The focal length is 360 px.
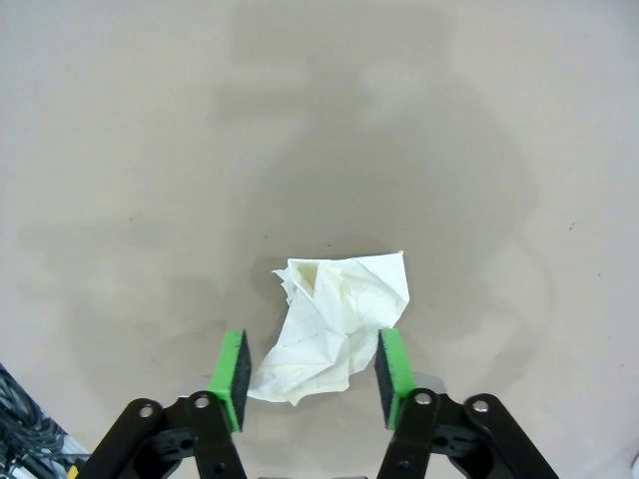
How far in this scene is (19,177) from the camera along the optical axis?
0.136 m

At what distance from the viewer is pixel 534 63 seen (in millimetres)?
110

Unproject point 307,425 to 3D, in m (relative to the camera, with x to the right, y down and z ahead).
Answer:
(-0.007, 0.098, 0.187)

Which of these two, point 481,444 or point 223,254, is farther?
point 223,254

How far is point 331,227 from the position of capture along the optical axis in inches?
5.54

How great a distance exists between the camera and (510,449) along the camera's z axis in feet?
0.244

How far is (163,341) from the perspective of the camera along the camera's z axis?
16.8 centimetres

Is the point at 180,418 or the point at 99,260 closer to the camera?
the point at 180,418

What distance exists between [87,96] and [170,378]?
0.147m

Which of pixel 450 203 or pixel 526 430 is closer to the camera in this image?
pixel 450 203

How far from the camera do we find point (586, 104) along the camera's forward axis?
4.47 inches

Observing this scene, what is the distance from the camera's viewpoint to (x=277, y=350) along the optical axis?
0.147m

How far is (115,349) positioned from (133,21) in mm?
163

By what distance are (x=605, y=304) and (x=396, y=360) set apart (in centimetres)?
13.3

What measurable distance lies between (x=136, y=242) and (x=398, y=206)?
0.113 m

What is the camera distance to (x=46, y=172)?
13.5 cm

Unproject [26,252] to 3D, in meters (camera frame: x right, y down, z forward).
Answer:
(-0.160, 0.002, 0.153)
